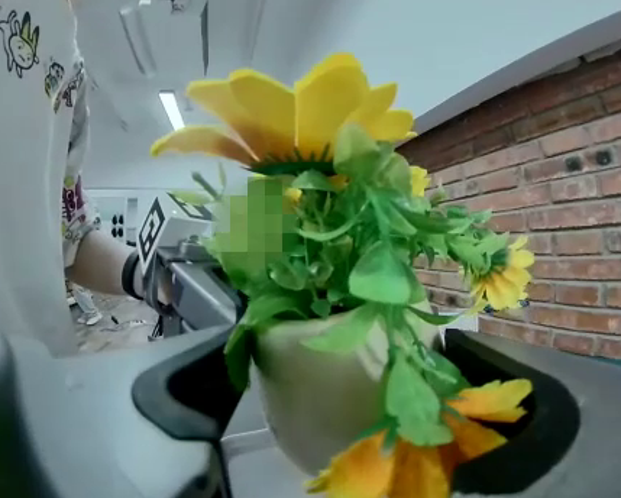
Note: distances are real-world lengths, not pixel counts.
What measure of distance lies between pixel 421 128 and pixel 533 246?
0.479 meters

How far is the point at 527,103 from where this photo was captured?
309mm

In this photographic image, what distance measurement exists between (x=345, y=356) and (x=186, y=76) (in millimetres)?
3235

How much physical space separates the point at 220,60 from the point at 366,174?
113.57 inches

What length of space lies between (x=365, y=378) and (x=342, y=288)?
0.036 meters

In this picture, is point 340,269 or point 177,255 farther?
point 177,255

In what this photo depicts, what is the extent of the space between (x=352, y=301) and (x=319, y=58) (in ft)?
5.700

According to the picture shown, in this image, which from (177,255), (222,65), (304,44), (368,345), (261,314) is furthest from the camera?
(222,65)

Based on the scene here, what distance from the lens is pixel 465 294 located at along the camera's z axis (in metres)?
0.564

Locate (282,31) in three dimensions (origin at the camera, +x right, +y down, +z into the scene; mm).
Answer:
(-336, -2009, 1504)

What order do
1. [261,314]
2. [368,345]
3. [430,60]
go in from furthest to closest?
[430,60]
[261,314]
[368,345]

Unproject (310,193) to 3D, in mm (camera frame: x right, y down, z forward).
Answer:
(0, -23, 91)

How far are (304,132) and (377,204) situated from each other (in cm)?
4.2

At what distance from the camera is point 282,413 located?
94 mm

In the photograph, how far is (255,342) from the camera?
10.0cm

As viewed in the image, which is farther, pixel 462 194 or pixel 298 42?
pixel 298 42

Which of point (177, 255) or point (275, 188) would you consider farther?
point (177, 255)

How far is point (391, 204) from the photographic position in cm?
8.5

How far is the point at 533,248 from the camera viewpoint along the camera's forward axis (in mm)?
366

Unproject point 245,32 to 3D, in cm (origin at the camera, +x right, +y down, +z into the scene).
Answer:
(-70.5, -201.5, 151.6)

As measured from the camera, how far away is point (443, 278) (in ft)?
2.106

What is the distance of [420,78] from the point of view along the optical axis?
486 mm

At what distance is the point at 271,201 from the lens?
3.72 inches
